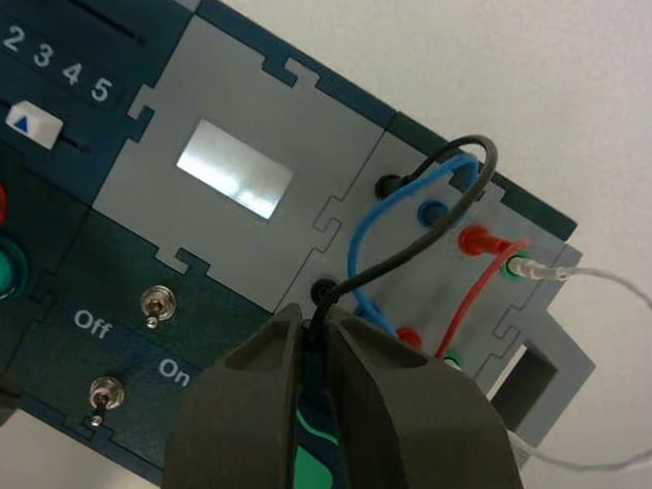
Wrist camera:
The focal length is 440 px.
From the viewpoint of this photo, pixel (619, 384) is 31.8 cm away.
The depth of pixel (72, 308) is 19.9 cm.
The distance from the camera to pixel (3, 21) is 17.9 cm.
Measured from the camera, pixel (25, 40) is 18.1 cm away.
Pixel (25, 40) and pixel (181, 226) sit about 10.8 cm from each other.
